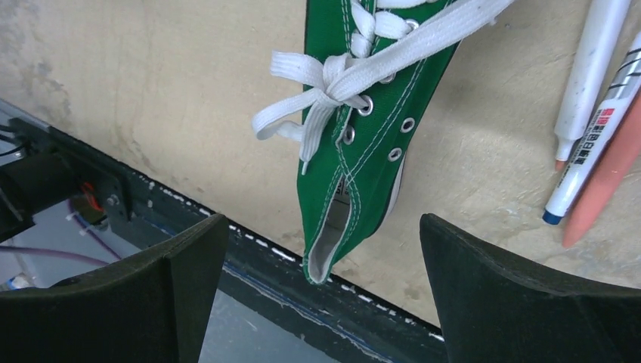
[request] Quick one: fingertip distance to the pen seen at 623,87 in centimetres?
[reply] 14.4 centimeters
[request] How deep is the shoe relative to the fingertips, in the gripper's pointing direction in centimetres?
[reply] 4.8 centimeters
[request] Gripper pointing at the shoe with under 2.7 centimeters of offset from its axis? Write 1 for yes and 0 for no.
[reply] 0
